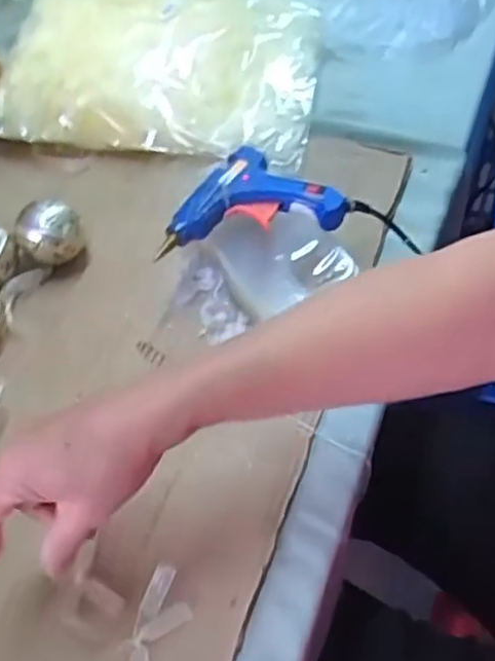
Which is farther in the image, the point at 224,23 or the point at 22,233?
the point at 224,23

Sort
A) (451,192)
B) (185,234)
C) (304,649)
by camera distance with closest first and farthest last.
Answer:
1. (304,649)
2. (185,234)
3. (451,192)

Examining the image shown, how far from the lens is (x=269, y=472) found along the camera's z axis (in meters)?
0.468

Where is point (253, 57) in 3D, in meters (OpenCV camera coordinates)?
(0.004, -0.255, 0.677)

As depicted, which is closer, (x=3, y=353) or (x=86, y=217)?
(x=3, y=353)

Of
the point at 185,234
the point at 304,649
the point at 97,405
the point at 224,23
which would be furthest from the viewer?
the point at 224,23

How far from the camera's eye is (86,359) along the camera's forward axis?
1.786 ft

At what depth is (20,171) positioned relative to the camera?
0.662m

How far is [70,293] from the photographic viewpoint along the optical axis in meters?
0.587

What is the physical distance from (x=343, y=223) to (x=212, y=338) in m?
0.135

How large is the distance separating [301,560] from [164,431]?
0.141m

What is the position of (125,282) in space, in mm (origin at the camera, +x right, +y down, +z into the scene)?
(-102, -39, 585)

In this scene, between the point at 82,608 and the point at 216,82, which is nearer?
the point at 82,608

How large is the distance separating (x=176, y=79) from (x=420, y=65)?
0.837ft

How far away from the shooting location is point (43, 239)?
562 millimetres

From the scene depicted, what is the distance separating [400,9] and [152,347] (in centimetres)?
47.4

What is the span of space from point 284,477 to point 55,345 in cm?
21.4

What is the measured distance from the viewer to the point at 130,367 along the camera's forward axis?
0.531 meters

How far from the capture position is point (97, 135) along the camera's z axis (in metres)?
0.657

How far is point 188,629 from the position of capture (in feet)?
1.350

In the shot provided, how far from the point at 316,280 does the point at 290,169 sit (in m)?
0.168

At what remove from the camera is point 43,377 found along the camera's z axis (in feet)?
1.745

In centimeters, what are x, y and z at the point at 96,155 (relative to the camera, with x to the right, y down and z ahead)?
(-14.3, -16.2, 66.7)
